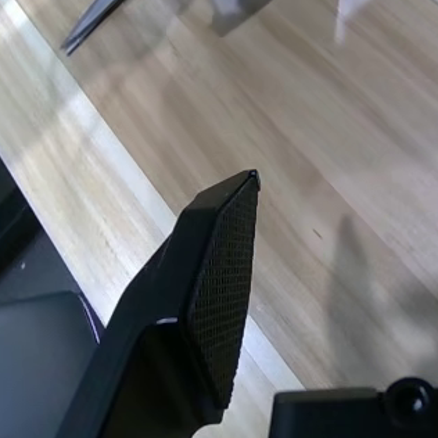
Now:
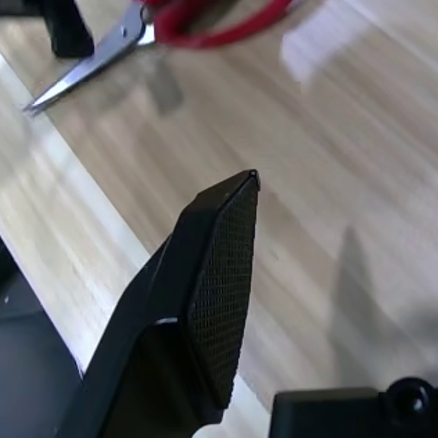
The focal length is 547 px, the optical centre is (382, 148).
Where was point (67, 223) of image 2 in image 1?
[94, 188]
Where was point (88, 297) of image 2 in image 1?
[119, 268]
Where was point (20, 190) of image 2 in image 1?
[47, 156]
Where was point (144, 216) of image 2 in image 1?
[174, 184]
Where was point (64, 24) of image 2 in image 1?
moved
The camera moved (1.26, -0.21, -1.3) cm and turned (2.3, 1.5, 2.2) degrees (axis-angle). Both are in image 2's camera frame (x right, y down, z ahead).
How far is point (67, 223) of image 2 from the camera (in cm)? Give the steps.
Match in image 1: (94, 188)
Lens distortion: small
With the camera's turn undone = (94, 188) rotated by (-2.3, -1.5, -2.2) degrees = (76, 222)
Shift in x = 76 − 67 = 9 px, too small to triangulate
Depth by eye ≈ 26.9 cm
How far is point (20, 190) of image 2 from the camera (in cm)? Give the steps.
Match in image 1: (47, 156)
Lens distortion: too large to triangulate
Depth by eye ≈ 28.3 cm
